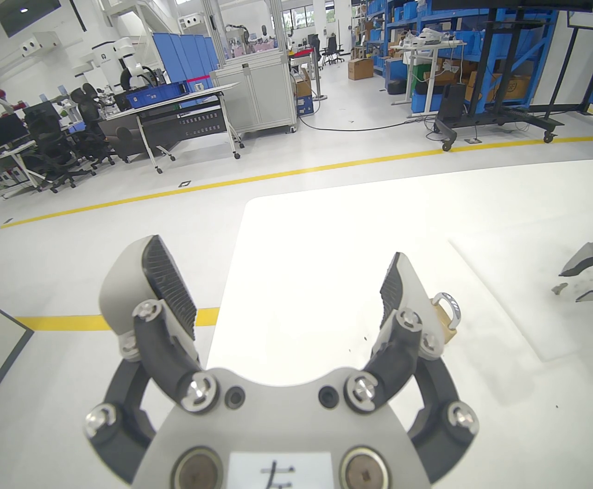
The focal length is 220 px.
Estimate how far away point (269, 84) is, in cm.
267.7
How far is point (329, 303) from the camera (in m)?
0.314
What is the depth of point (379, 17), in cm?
462.7
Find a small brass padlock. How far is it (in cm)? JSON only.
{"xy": [454, 321], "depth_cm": 22.5}
